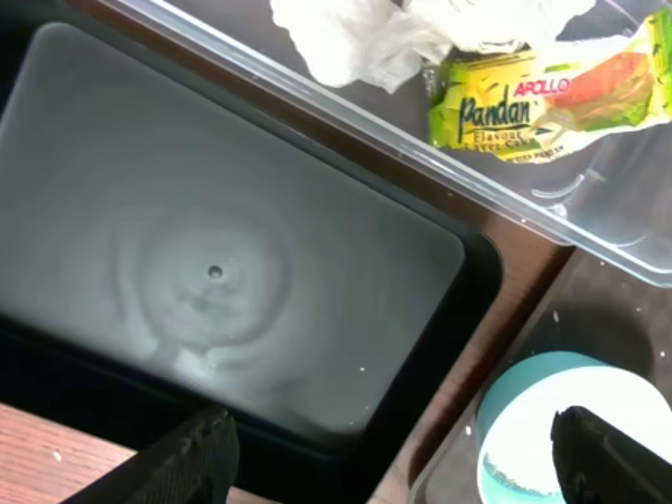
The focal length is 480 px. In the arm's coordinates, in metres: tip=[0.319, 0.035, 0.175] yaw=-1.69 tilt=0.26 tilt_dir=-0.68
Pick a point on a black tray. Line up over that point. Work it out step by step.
Black tray: pixel (10, 364)
Going straight down, the gripper lands at: (345, 246)
Gap right in the image: about -0.181 m
Gap up in the image: about -0.060 m
Image right, in the arm's axes = (cos(yaw), sin(yaw)) = (cos(-1.69), sin(-1.69)) = (-0.119, -0.993)
Image up, in the arm's axes = (-sin(yaw), cos(yaw)) = (0.993, -0.119)
Move = gap right * image right + gap up * image up = -0.181 * (-0.119, -0.993) + (-0.060) * (0.993, -0.119) = (-0.038, 0.187) m
Target = tip + move = (0.319, 0.035) + (-0.038, 0.187) = (0.281, 0.222) m
Length of the move = sqrt((-0.038)^2 + 0.187^2) = 0.191 m
Already lined up (within 0.02 m)? 0.191 >= 0.02, so no
